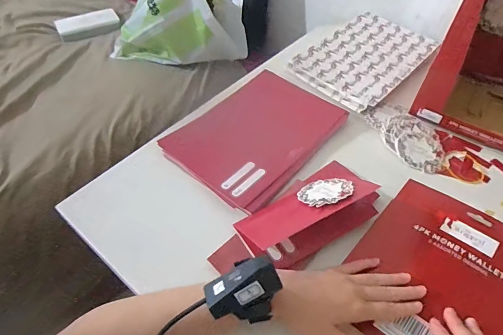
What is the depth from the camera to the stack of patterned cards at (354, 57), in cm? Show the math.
Edge pixels: (288, 67), (438, 44)
Physical size across the line of sight ≈ 29.1 cm
Apparent size = √((438 − 288)² + (67 − 44)²) = 152 px
Focal length ≈ 350 px
Depth = focal length × physical size ÷ apparent size = 350 × 29.1 ÷ 152 = 67.0 cm
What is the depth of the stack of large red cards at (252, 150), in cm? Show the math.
Edge pixels: (298, 86), (203, 184)
Physical size across the line of sight ≈ 21.4 cm
Apparent size = √((298 − 203)² + (184 − 86)²) = 136 px
Depth = focal length × physical size ÷ apparent size = 350 × 21.4 ÷ 136 = 55.1 cm
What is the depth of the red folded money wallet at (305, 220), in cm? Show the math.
Edge pixels: (251, 253), (365, 180)
Physical size across the line of sight ≈ 17.2 cm
Apparent size = √((365 − 251)² + (253 − 180)²) = 135 px
Depth = focal length × physical size ÷ apparent size = 350 × 17.2 ÷ 135 = 44.6 cm
